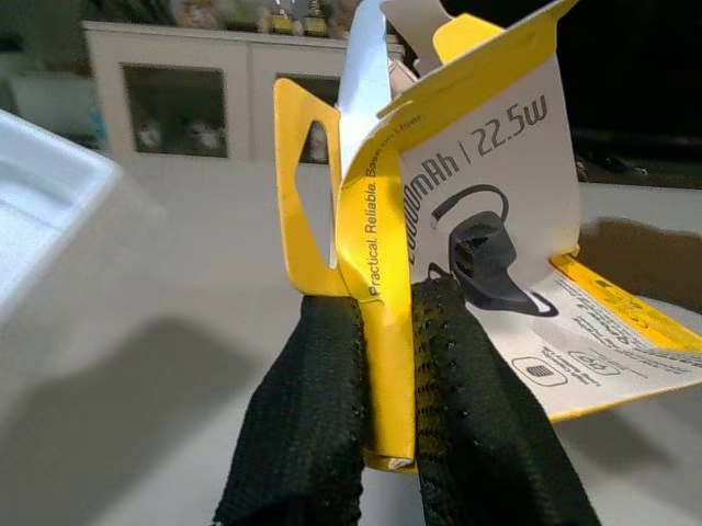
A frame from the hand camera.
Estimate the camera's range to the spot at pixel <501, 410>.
The z-distance from the camera to the spot at pixel <501, 410> is 2.4in.
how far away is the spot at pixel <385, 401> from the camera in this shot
From where the picture was taken, the spot at pixel <385, 401> is about 3.0in away.
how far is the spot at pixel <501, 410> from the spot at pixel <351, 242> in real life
From the spot at pixel <351, 242> to the spot at pixel <501, 410> it is 1.9in.
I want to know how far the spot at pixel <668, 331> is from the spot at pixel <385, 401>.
A straight line from the spot at pixel <668, 331> to the spot at pixel <385, 401> would be 5.3in long.
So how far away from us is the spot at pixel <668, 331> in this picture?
The picture puts the spot at pixel <668, 331> at a depth of 6.2in.
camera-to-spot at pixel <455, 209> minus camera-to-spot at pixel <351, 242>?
The depth of the spot at pixel <455, 209> minus the depth of the spot at pixel <351, 242> comes out to 1.9in.
